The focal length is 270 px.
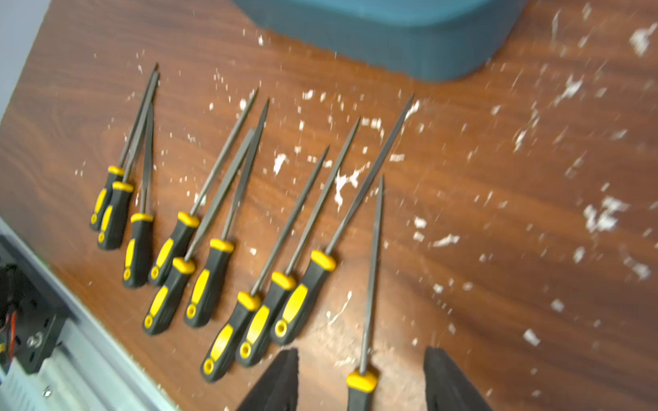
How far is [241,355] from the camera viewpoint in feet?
0.604

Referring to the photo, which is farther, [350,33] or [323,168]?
[323,168]

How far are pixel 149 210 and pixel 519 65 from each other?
32.8 cm

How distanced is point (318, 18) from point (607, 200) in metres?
0.179

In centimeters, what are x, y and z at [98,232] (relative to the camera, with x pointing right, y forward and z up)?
(-25.0, 30.9, -2.7)

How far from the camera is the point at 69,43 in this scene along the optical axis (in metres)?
0.429

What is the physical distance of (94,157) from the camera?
0.338 meters

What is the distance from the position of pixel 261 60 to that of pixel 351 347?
0.235 meters

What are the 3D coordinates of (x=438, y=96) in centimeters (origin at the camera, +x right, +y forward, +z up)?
(7.3, 17.7, 6.7)

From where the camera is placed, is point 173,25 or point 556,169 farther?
point 173,25

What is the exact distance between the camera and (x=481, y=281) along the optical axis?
0.147 metres

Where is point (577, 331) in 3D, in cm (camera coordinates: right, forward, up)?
(12.4, 12.6, -5.8)

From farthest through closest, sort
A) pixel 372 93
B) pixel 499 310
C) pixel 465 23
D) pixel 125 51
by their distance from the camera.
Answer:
pixel 125 51 > pixel 372 93 > pixel 499 310 > pixel 465 23

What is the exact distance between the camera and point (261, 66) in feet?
0.824

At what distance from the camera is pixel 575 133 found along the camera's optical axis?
141 millimetres

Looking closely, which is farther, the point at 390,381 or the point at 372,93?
the point at 372,93

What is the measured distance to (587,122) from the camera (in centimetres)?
13.9

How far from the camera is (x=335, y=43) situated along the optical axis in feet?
0.616

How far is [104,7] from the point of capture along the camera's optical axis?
0.405 m

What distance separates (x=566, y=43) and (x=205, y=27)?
318 millimetres

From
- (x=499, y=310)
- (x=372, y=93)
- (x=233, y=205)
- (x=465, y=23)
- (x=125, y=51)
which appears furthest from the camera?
(x=125, y=51)

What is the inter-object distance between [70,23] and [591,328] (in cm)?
68.7

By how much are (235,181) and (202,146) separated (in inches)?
2.21
